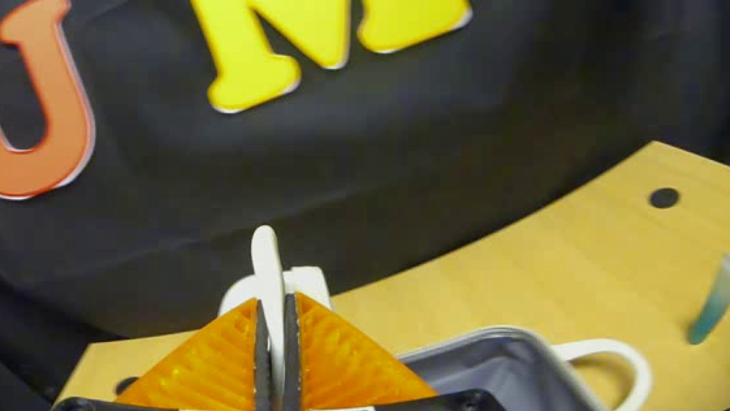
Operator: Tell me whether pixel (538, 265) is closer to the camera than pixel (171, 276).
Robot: Yep.
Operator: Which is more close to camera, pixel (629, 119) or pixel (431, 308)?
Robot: pixel (431, 308)
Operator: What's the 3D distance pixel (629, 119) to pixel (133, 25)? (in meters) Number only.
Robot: 0.842
